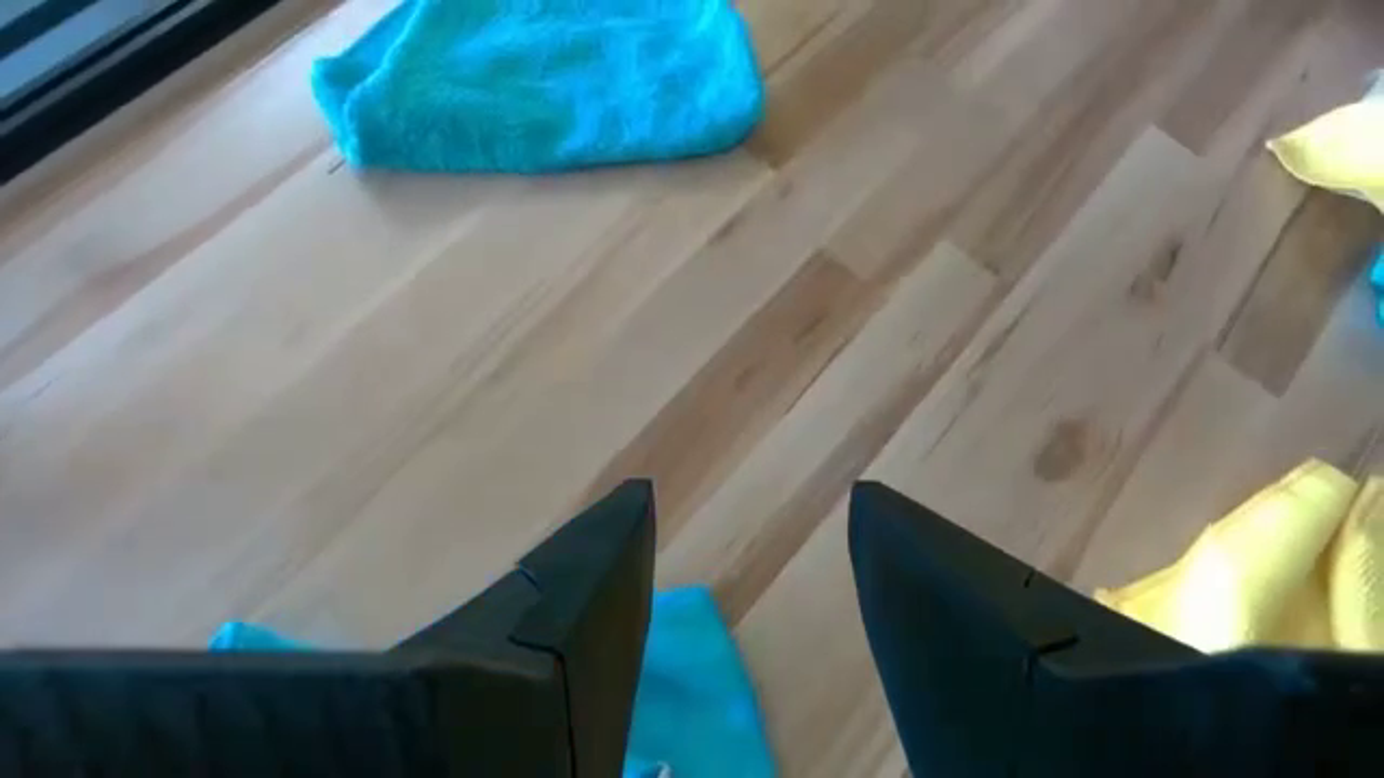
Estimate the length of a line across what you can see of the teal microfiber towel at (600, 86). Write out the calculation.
Physical size ≈ 23.0 cm
Edges: (314, 86), (762, 86)
Apparent size = 762 - 314 = 448 px
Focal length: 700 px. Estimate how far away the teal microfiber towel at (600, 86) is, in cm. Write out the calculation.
Distance from the camera = focal length * physical size / apparent size = 700 * 23.0 / 448 = 35.9 cm
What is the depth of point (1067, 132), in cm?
38.6
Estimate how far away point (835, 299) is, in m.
0.346
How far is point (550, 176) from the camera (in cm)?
36.0
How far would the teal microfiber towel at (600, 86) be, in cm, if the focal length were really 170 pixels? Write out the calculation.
Distance from the camera = focal length * physical size / apparent size = 170 * 23.0 / 448 = 8.7 cm
